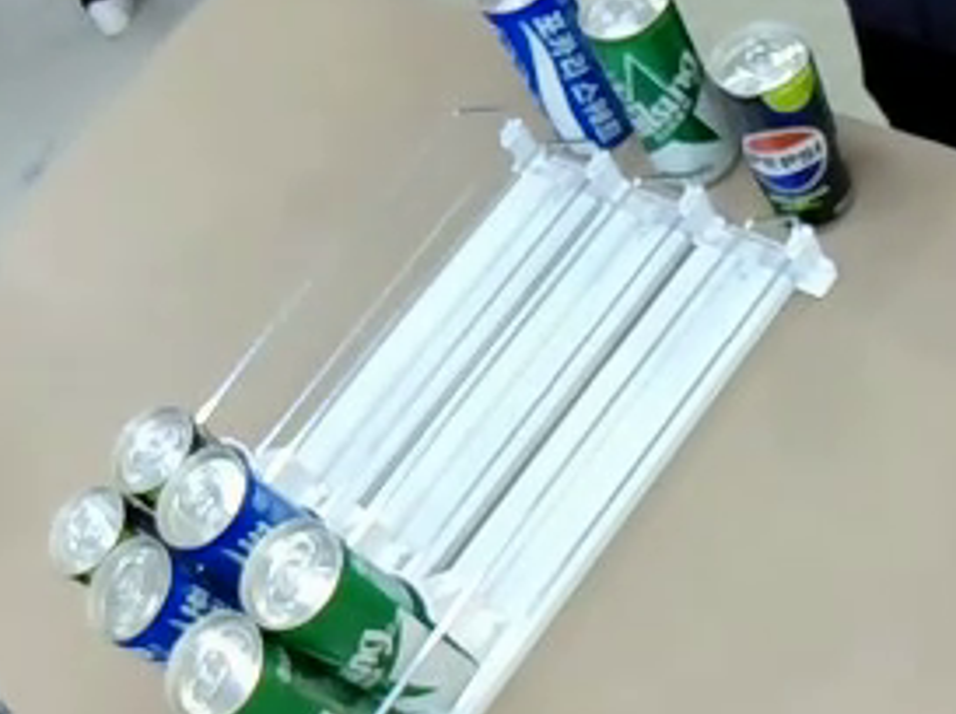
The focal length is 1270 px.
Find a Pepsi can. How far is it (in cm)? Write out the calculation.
Pixel: (761, 68)
Edge pixels: (742, 142), (827, 108)
Size in pixels = √((827 - 742)² + (142 - 108)²) = 92 px
Actual size ≈ 4.7 cm
Distance from the camera = focal length · actual size / size in pixels = 1270 · 4.7 / 92 = 64.9 cm
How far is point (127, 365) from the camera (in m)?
0.85
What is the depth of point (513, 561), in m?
0.65
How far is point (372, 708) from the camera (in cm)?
57.5
